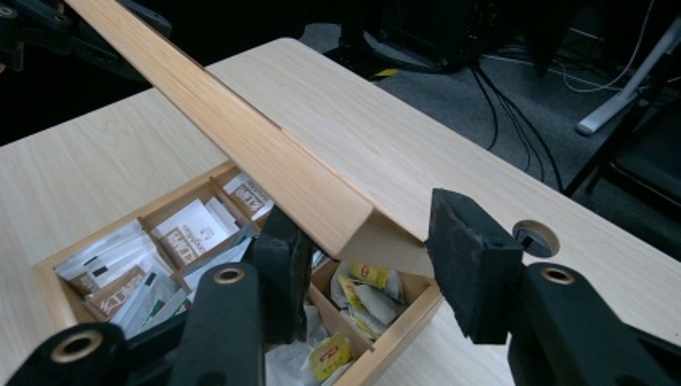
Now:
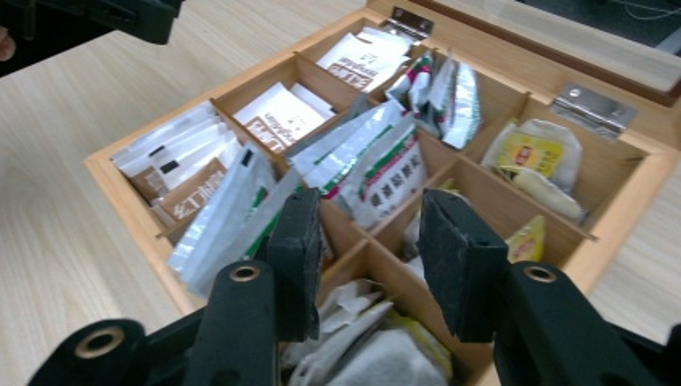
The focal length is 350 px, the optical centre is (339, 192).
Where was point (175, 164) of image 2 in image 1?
[105, 269]
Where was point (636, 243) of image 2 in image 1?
[453, 334]
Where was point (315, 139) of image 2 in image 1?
[207, 259]
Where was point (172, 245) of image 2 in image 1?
hidden
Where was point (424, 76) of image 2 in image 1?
hidden
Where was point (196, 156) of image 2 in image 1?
[123, 262]
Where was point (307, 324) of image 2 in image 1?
on the gripper
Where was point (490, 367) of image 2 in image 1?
out of view
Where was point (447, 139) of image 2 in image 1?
hidden
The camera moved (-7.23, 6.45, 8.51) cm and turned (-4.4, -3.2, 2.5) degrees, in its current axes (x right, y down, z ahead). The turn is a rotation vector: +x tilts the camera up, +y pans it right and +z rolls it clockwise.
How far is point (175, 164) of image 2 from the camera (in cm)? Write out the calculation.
Match in image 1: (105, 269)
Lens distortion: small
Corrected for the turn = (105, 269) rotated by (4.4, 3.2, -2.5) degrees = (138, 248)
Disparity in y = 248 − 164 = 84 px
Pixels from centre = 248 − 192 = 56 px
Depth = (focal length × move down − pixels from centre × move ahead) ÷ disparity = (350 × 6.45 − 56 × 8.51) ÷ 84 = (2257.5 − 476.56) ÷ 84 = 1780.94 ÷ 84 = 21.2 cm
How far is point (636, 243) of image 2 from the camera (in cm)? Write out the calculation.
Match in image 1: (453, 334)
Lens distortion: small
Corrected for the turn = (453, 334) rotated by (4.4, 3.2, -2.5) degrees = (477, 301)
Disparity in x = 477 − 636 = -159 px
Pixels from centre = 477 − 339 = 138 px
Depth = (focal length × move right − pixels from centre × move ahead) ÷ disparity = (350 × (-7.23) − 138 × 8.51) ÷ (-159) = (-2530.5 − 1174.38) ÷ (-159) = -3704.88 ÷ (-159) = 23.3 cm
